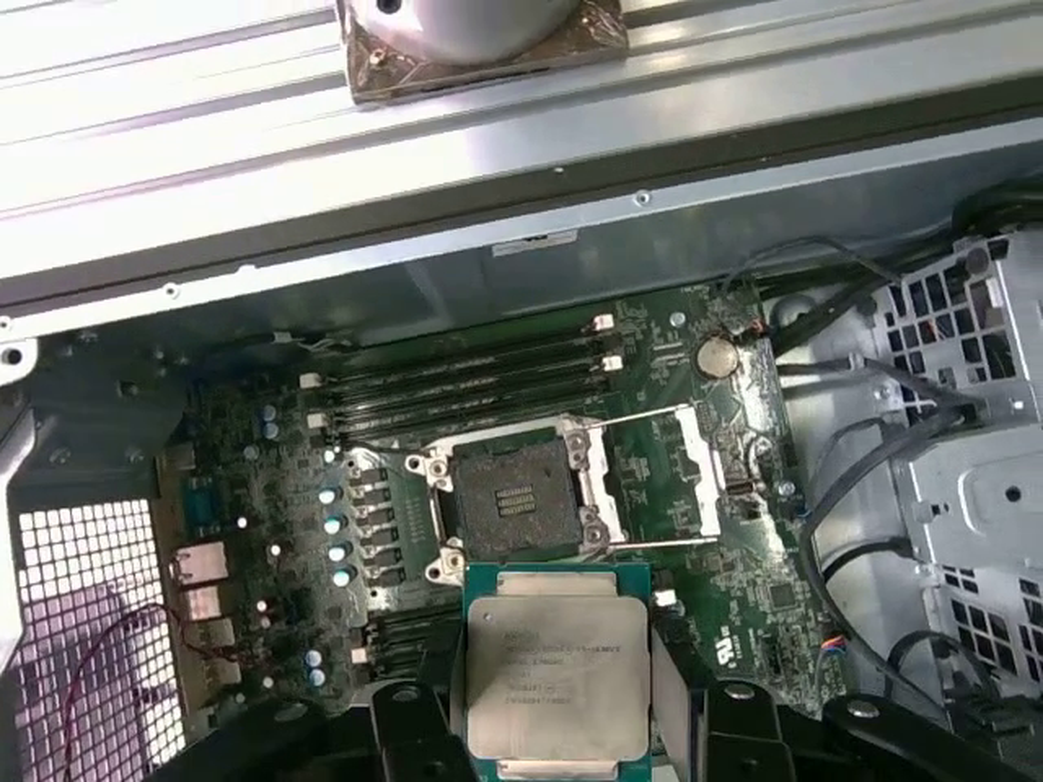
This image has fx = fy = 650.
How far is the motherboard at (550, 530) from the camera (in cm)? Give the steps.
Physical size ≈ 29.9 cm
Edges: (185, 588), (799, 492)
Size in pixels = √((799 − 185)² + (588 − 492)²) = 621 px
Distance from the camera = focal length × physical size / size in pixels = 650 × 29.9 / 621 = 31.3 cm
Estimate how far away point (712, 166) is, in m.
0.184
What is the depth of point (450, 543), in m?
0.322
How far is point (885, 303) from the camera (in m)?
0.330
